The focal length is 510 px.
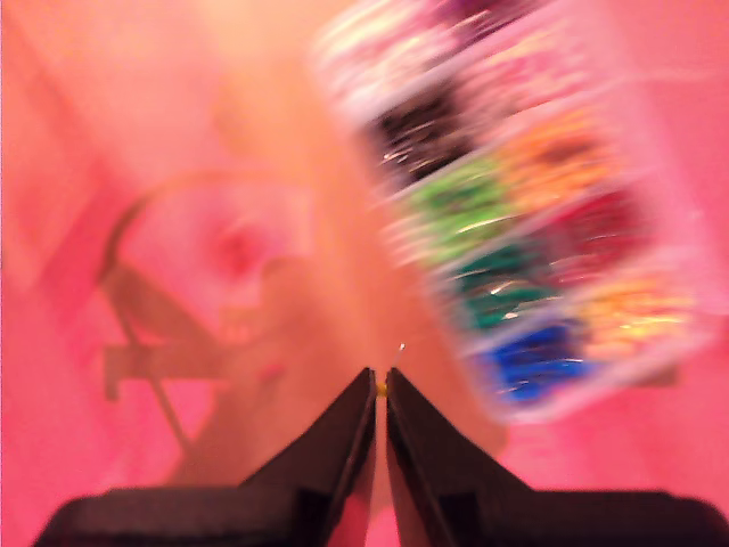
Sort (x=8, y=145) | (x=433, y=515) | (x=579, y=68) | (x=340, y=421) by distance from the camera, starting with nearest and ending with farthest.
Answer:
(x=433, y=515), (x=340, y=421), (x=579, y=68), (x=8, y=145)

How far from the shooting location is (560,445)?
0.531 ft

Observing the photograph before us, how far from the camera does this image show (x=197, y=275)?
0.164m

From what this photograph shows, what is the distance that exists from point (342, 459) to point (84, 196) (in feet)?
0.422

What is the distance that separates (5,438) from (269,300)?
0.101 m

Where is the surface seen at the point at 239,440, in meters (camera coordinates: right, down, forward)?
(-0.043, 0.053, 0.167)

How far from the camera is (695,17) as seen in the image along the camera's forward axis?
5.84 inches

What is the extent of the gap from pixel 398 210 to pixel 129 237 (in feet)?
0.281

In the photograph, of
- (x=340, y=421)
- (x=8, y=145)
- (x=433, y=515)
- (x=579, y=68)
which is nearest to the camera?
(x=433, y=515)

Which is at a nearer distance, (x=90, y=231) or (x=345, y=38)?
(x=345, y=38)

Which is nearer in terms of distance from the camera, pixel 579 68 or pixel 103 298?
pixel 579 68

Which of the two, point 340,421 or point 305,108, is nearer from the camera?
point 340,421

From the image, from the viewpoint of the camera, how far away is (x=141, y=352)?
16.7cm

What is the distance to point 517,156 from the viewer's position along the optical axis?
0.478 feet

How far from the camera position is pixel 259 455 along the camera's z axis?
0.167 metres

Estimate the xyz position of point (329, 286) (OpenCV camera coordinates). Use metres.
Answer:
(-0.013, 0.003, 0.162)

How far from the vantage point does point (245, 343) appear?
6.49 inches

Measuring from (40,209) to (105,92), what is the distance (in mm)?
42

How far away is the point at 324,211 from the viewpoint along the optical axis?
160mm

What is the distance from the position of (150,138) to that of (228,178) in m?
0.027

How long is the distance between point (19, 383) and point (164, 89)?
0.350ft

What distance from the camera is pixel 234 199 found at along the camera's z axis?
16.1 cm

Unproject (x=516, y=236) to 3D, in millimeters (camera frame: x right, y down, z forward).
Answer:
(41, -11, 147)
